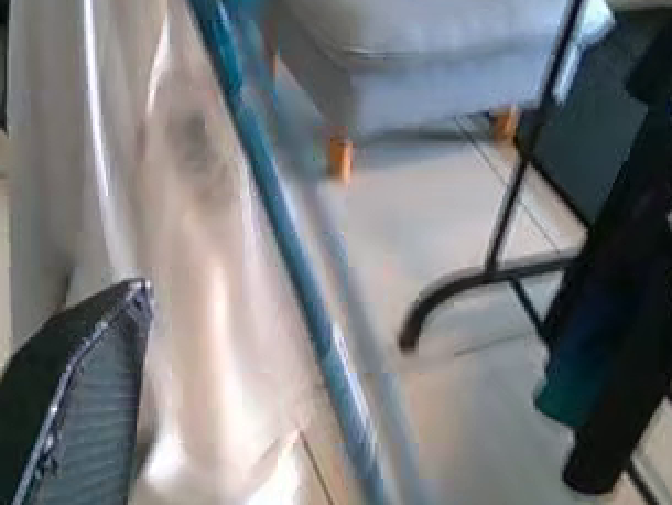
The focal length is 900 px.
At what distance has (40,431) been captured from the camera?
3.17 inches

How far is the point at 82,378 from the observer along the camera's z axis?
0.276ft

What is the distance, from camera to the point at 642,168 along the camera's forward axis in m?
0.825

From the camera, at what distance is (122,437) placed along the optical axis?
3.67 inches

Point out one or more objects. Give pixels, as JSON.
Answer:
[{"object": "blue bar", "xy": [307, 307]}]

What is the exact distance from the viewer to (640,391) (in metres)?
0.859
